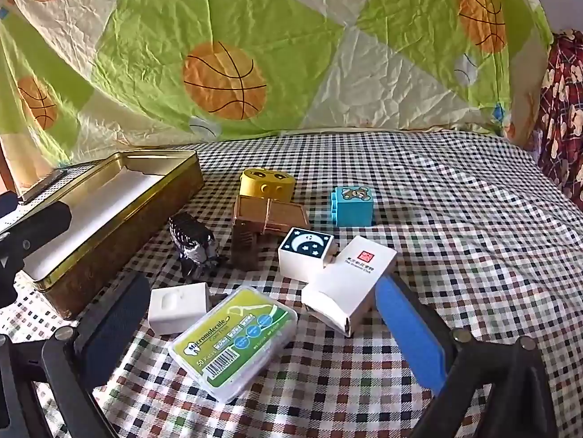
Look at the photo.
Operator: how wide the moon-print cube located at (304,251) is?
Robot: 4.1 cm.
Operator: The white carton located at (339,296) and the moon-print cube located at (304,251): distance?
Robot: 4.8 cm.
